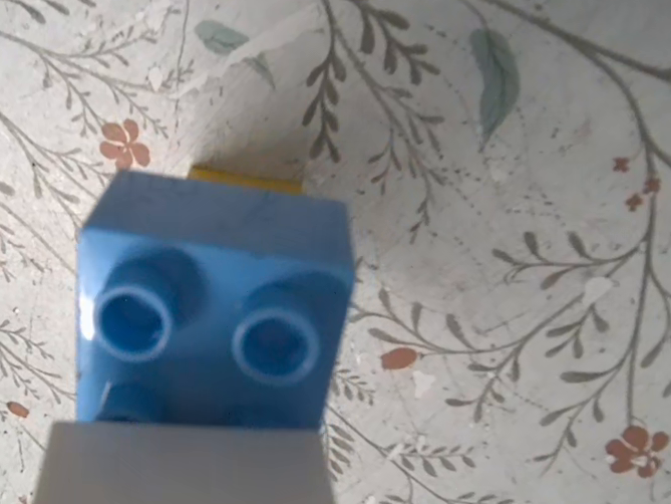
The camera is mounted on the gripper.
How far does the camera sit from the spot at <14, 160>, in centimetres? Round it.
19 centimetres
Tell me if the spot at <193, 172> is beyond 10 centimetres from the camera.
yes
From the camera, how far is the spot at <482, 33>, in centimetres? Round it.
18 centimetres
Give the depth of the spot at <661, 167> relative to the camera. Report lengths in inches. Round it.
8 inches
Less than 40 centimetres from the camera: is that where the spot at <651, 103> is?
yes
